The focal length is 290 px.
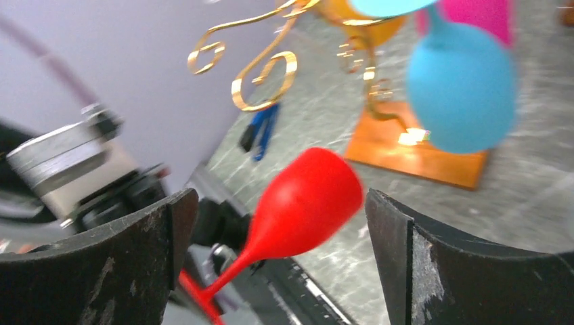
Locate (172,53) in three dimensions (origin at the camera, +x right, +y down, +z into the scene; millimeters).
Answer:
(-282, -252, 687)

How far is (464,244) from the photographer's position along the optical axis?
77 mm

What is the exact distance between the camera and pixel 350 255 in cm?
46.9

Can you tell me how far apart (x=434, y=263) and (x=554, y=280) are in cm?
3.4

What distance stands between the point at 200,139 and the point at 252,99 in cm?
18.4

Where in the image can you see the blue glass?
(459, 95)

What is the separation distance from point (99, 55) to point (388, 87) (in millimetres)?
594

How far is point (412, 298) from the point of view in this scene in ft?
0.306

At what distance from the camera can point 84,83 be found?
613mm

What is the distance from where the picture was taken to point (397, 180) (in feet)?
1.542

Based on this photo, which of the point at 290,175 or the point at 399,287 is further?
the point at 290,175

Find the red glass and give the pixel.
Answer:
(304, 204)

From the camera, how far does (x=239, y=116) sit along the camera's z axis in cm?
82.7

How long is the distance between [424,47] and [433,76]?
0.068 ft

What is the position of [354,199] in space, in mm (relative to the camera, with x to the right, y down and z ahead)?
(57, 35, 268)

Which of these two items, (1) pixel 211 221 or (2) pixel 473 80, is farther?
(1) pixel 211 221

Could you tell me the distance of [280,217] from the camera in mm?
249

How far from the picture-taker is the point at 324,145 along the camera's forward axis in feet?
1.943

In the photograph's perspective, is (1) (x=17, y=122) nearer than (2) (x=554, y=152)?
No
